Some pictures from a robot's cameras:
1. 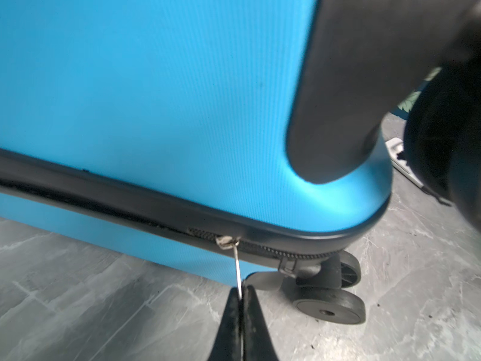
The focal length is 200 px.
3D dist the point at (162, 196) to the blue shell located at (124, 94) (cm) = 4.3
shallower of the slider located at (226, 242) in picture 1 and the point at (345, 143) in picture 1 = point at (345, 143) in picture 1
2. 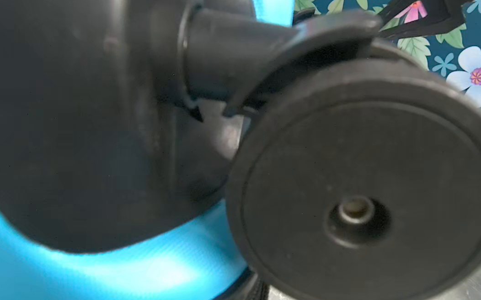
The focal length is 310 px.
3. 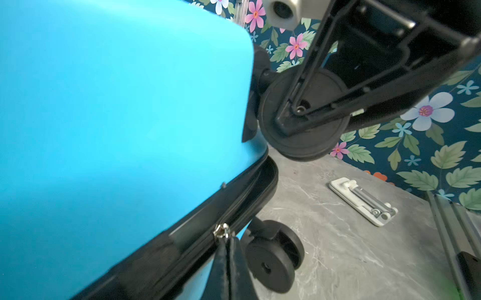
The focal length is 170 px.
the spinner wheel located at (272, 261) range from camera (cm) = 16.9
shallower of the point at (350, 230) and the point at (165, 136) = point at (165, 136)
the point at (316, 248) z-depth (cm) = 25.1
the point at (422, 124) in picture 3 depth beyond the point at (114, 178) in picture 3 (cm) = 33.6
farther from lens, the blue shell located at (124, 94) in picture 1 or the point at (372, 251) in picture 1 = point at (372, 251) in picture 1
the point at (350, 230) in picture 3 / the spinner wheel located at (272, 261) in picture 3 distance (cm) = 20.6
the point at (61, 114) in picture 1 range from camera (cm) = 7.7
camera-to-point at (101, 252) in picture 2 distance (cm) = 7.0
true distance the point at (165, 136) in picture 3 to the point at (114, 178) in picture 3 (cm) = 2.2
